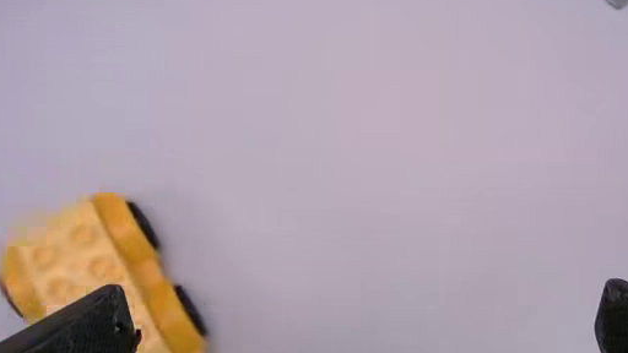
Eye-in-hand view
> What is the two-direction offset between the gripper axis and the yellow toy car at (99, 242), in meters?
left 0.111 / down 0.056
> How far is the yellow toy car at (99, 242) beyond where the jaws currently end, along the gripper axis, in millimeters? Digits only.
90
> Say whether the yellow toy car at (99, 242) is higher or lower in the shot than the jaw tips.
higher
